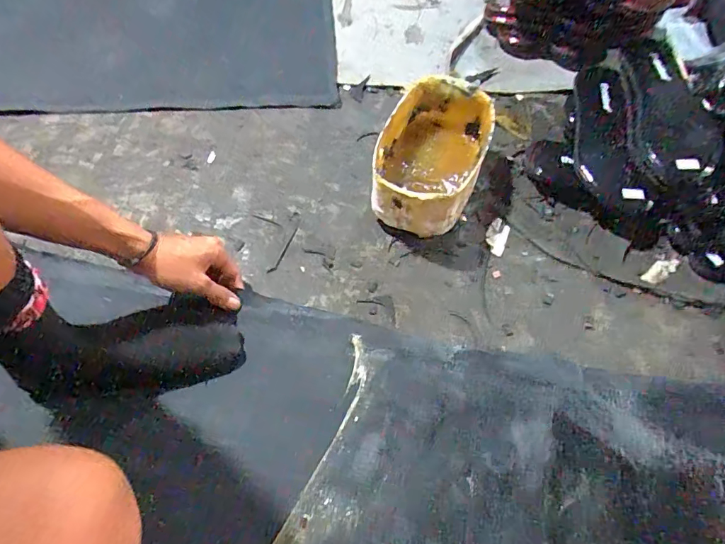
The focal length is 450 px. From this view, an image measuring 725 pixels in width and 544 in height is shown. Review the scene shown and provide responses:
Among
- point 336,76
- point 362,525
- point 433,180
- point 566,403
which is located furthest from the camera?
point 336,76

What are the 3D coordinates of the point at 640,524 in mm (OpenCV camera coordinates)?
(268, 244, 431)

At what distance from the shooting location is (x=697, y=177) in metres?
0.547

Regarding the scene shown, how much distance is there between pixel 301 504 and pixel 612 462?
0.319 m

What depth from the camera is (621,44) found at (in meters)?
0.678

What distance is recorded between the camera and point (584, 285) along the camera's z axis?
0.549m

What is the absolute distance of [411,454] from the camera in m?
0.464

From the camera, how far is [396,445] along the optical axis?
46.7 cm

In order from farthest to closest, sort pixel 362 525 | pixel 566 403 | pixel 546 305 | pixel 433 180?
1. pixel 433 180
2. pixel 546 305
3. pixel 566 403
4. pixel 362 525

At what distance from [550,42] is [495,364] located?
1.641 ft

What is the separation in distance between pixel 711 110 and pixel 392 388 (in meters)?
0.554

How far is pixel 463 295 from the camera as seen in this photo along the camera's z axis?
53.6cm

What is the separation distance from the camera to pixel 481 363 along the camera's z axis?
0.504 meters

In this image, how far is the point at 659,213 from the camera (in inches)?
22.19

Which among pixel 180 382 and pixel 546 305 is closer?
pixel 180 382

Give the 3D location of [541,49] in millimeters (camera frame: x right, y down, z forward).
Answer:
(279, -346, 696)

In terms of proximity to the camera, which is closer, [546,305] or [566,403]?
[566,403]

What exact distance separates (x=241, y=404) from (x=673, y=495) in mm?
444

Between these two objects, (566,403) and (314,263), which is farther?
(314,263)

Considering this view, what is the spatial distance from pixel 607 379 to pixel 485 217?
24.1 cm

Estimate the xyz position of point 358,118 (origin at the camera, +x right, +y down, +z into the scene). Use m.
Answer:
(-0.006, -0.225, 0.654)

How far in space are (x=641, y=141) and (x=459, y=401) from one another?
436 millimetres

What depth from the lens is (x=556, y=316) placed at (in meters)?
0.527
